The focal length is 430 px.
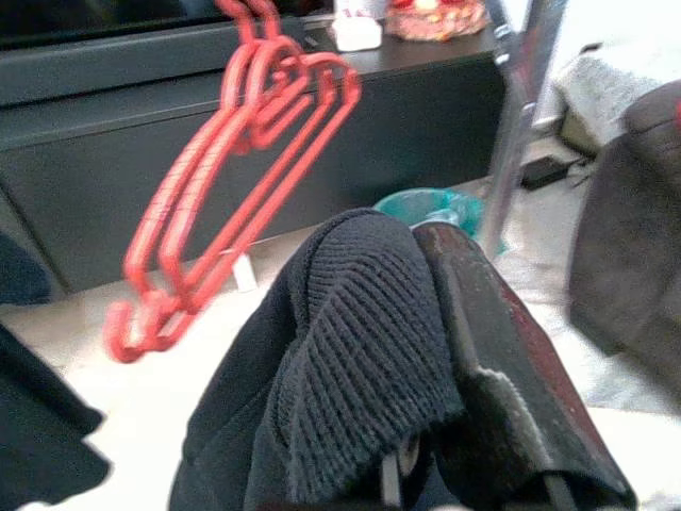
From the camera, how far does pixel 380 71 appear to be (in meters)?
0.84

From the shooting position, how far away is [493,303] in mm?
65

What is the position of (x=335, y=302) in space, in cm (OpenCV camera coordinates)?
(-0.1, 0.7, 6.2)

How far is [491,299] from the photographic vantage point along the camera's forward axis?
2.58 inches

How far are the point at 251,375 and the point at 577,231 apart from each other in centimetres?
94.2

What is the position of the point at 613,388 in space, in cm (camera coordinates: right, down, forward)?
(55.2, 27.8, 86.9)

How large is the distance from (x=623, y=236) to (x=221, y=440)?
890 mm

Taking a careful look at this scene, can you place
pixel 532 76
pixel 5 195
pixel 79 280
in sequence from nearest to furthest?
pixel 532 76 → pixel 5 195 → pixel 79 280

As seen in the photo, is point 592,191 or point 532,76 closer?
point 532,76

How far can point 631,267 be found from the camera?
79.8 centimetres

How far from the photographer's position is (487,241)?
0.47 metres

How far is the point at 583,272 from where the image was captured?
89.5cm

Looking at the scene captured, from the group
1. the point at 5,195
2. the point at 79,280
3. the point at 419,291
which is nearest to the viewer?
the point at 419,291

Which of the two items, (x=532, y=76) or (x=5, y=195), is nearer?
(x=532, y=76)

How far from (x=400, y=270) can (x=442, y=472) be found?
0.03m

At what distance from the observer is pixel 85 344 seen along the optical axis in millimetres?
1019

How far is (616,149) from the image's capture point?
2.548ft

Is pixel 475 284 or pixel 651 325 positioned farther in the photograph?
pixel 651 325

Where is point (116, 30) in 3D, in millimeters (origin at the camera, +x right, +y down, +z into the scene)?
(-449, -440, 853)

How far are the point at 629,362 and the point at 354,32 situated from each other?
3.015 feet

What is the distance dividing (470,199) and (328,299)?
0.93 metres

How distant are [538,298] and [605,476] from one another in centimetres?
109.8

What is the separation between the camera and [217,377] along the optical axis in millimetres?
114
